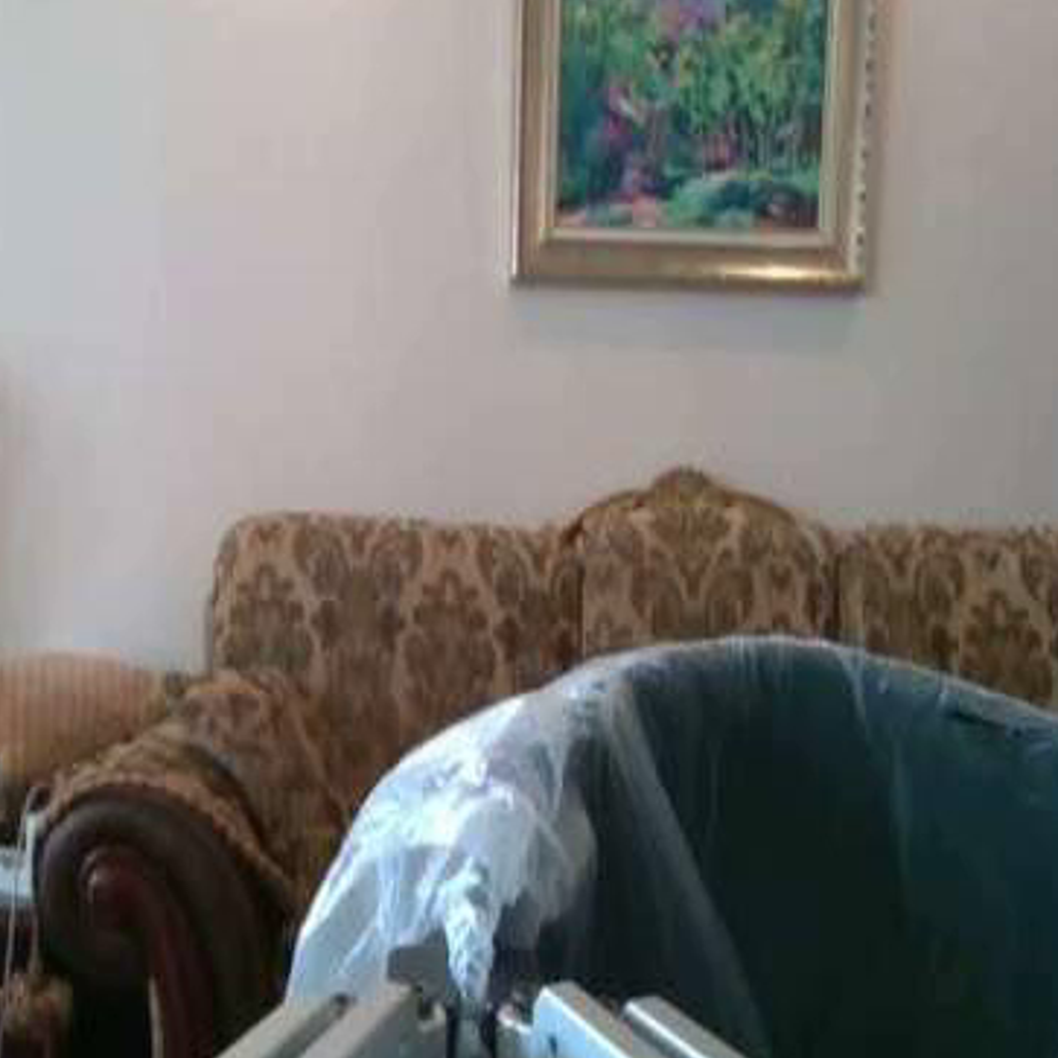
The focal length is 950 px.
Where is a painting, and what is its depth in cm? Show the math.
Location: (695, 91)
Edges: (519, 109), (868, 118)
Size in pixels = √((868 - 519)² + (118 - 109)²) = 349 px
True size ≈ 79.5 cm
Depth = focal length × true size / size in pixels = 950 × 79.5 / 349 = 216.4 cm
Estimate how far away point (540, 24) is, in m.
2.124
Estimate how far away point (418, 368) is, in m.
2.193
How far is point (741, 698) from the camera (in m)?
0.267
